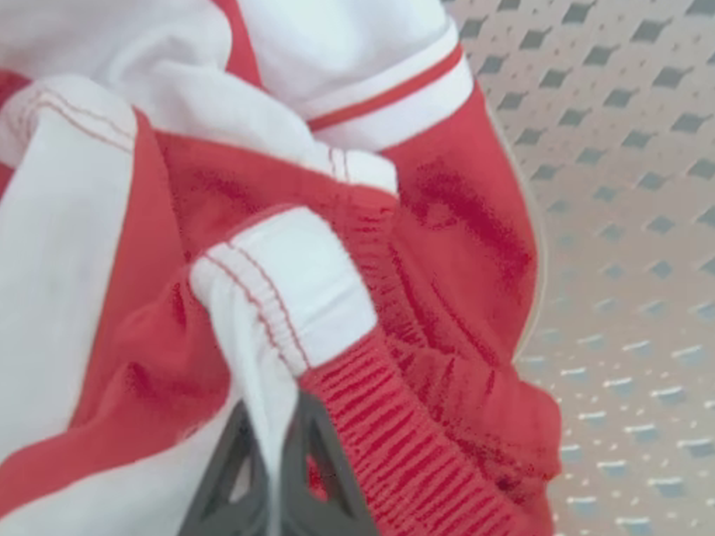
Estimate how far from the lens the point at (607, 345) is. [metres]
~0.171 metres.

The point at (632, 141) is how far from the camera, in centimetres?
~17.3 centimetres.

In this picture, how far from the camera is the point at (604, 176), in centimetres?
~18.1 centimetres.

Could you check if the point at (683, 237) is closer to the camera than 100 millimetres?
No.

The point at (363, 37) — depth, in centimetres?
~15.4 centimetres.

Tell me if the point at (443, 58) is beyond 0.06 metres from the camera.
Yes.

